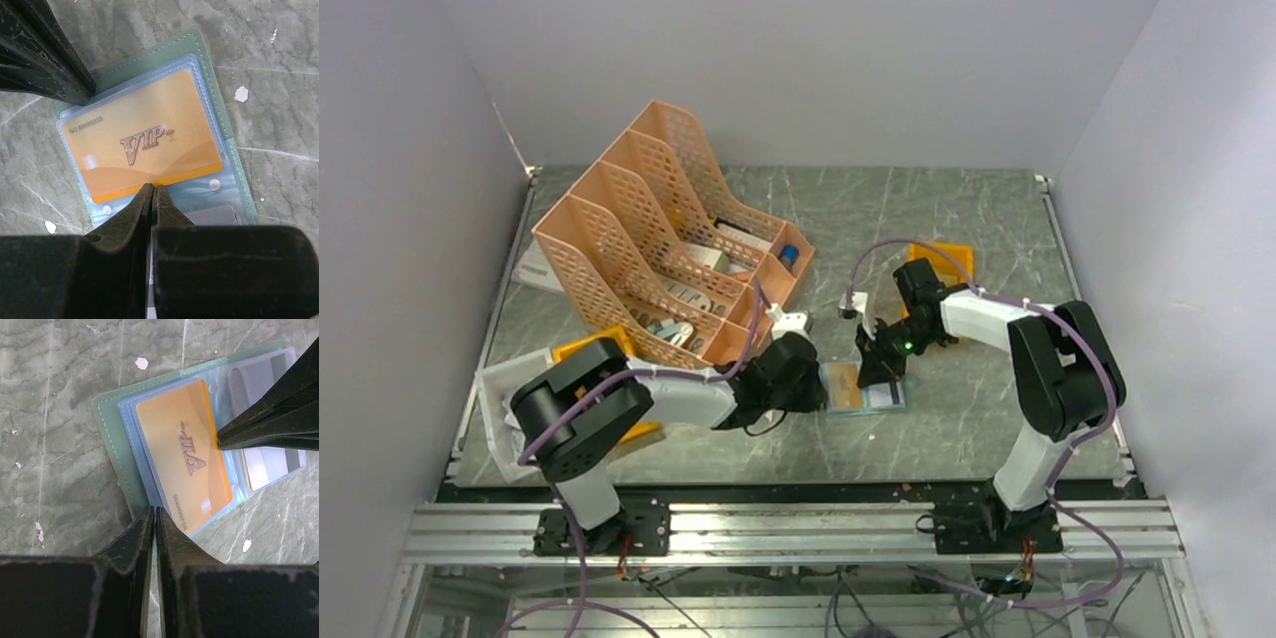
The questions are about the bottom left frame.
[request] I'm wondering how far the spot at 241,335 is from the grey card at 257,375. I need it in centimetres. Just the number.
[reply] 3.2
[request] What is the depth value of the orange VIP credit card at 184,458? I need it in centimetres. Just the number.
[reply] 15.6
[request] Can you tell me whether the spot at 158,407 or the grey card at 257,375 is closer to the camera?
[reply] spot at 158,407
